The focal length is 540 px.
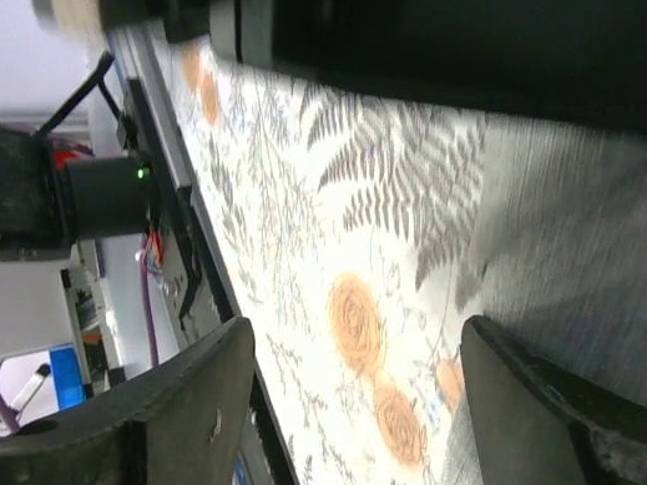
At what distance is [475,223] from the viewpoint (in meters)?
0.144

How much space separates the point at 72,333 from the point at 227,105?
217.2 centimetres

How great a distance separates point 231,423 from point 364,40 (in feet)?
0.284

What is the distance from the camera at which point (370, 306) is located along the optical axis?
0.195 meters

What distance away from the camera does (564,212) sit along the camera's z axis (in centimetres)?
11.8

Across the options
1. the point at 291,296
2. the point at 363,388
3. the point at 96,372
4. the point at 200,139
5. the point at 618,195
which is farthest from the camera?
the point at 96,372

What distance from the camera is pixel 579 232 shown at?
116 millimetres

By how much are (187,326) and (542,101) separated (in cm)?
38.2

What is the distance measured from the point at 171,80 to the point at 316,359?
236mm

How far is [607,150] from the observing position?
107 millimetres

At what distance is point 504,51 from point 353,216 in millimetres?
127

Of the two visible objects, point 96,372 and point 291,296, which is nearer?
point 291,296

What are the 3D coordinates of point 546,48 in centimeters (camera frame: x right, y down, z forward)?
(3.0, -2.6, 7.0)

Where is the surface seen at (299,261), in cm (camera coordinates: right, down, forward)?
(-1.0, 0.8, 24.2)

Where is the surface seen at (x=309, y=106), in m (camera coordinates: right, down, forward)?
(-0.005, -0.053, 0.215)

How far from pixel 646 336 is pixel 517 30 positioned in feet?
0.233

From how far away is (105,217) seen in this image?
1.329 ft

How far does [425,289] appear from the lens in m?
0.166

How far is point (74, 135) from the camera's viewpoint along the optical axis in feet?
2.296

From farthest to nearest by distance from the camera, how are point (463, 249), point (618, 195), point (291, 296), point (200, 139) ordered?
point (200, 139) → point (291, 296) → point (463, 249) → point (618, 195)

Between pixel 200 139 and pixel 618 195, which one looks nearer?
pixel 618 195

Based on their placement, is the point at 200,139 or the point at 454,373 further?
the point at 200,139

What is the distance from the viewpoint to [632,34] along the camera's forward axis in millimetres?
66
